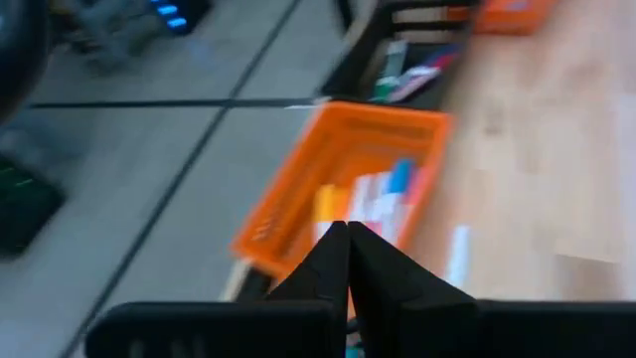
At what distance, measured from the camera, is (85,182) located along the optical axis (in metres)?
2.170

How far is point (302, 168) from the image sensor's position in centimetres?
27.5

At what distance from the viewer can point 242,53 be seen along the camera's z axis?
2411 mm

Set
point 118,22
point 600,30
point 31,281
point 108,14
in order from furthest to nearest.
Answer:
point 118,22
point 108,14
point 31,281
point 600,30

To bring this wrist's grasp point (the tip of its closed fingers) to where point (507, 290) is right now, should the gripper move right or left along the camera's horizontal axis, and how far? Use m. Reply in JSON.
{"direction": "right", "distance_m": 0.111}

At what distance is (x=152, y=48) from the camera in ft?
10.354

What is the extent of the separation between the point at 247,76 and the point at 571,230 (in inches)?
87.10

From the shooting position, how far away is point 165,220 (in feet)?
5.426

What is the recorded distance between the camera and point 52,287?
1.685 m

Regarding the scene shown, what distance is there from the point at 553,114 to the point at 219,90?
7.262 ft

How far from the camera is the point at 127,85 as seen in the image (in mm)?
2858

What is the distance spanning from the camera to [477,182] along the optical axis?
25.6cm

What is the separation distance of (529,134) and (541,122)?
0.015 metres

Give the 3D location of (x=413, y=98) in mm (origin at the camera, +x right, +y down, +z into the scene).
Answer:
(95, -85, 327)

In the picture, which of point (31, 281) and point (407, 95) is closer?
point (407, 95)

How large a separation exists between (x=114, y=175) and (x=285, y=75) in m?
1.291

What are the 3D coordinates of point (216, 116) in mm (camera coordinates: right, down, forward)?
(-660, -413, 2040)

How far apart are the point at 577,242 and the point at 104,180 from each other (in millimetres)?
2464

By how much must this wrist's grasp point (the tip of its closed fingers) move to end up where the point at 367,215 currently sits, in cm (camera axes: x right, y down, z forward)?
(2.8, 0.8, 15.2)

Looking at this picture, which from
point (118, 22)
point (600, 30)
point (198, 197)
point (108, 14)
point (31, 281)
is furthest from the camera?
point (118, 22)

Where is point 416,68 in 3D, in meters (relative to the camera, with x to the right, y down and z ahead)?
(0.102, -0.120, 0.339)

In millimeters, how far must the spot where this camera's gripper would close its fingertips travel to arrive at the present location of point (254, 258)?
131

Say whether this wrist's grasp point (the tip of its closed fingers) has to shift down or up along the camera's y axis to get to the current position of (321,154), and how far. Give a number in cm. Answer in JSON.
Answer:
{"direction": "up", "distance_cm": 4.4}

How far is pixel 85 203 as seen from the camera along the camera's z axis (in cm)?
202.6

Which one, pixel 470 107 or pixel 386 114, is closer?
pixel 386 114

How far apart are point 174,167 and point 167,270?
67.5 centimetres

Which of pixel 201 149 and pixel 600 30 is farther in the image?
pixel 201 149
